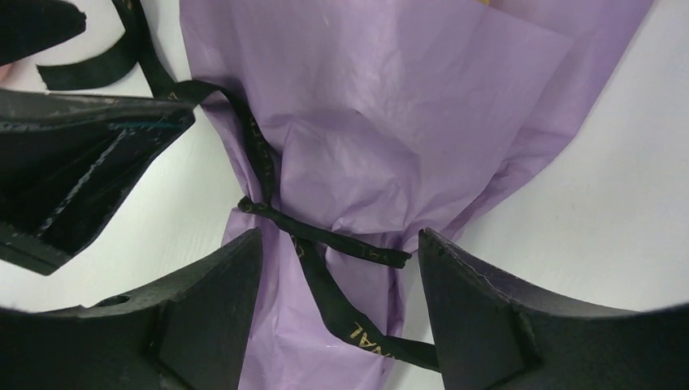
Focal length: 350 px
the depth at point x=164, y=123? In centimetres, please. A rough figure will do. About 15 centimeters.
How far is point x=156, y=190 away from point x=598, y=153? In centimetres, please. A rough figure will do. About 33 centimeters.
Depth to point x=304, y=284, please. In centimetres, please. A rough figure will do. About 21 centimeters.
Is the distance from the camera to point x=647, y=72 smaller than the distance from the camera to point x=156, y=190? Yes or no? Yes.
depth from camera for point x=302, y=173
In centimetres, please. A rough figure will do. About 22 centimeters.
